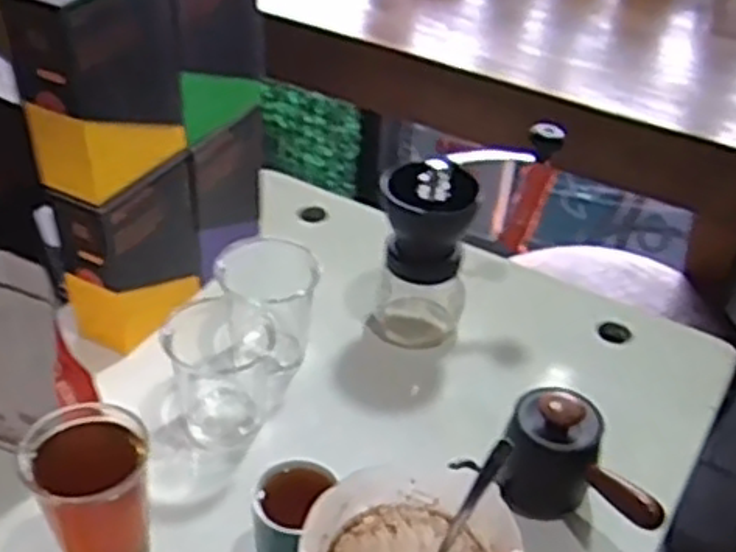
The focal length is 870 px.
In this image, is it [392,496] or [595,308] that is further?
[595,308]

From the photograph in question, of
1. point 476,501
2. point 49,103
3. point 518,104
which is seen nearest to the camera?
point 476,501

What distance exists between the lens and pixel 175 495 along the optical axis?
0.70 metres

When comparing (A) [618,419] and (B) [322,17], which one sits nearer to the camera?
(A) [618,419]

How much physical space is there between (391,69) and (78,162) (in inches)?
18.11

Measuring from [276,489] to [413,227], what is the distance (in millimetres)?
278

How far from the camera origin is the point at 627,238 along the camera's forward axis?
1.99m

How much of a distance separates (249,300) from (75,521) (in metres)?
0.26

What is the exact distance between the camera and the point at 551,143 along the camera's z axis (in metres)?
0.80

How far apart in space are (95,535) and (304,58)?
2.271ft

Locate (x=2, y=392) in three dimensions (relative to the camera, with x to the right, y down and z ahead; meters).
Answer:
(-0.292, 0.094, 0.686)

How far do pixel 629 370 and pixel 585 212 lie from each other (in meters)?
1.20

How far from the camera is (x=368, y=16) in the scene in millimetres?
1350

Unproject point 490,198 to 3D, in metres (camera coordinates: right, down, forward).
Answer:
(0.218, -0.134, 1.577)

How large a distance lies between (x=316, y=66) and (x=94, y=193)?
462 mm

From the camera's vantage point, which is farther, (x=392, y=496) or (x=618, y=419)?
(x=618, y=419)

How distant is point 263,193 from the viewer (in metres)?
0.95

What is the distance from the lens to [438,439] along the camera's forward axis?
813 mm

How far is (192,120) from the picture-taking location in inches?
30.77

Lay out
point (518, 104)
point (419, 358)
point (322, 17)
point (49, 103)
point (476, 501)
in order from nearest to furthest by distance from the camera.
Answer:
point (476, 501) < point (49, 103) < point (419, 358) < point (518, 104) < point (322, 17)

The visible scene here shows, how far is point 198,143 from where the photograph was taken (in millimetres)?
798

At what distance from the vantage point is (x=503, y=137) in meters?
1.02

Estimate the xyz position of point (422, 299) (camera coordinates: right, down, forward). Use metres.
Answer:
(0.054, 0.025, 0.868)
